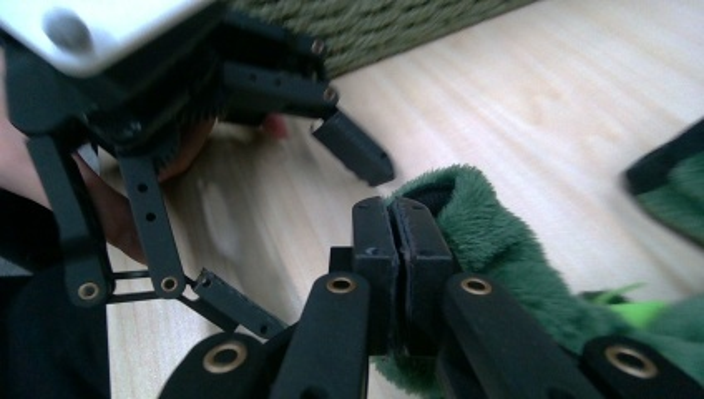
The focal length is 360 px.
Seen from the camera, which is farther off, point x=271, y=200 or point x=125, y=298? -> point x=271, y=200
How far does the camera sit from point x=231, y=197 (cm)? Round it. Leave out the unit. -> 20
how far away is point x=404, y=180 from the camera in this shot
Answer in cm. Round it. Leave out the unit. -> 19
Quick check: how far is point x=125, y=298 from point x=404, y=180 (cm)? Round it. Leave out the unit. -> 13
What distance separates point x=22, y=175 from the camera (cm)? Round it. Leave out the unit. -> 13
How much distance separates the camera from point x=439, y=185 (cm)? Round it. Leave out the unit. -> 12
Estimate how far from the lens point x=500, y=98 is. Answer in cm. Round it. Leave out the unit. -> 20
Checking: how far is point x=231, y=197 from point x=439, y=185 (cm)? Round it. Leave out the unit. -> 12
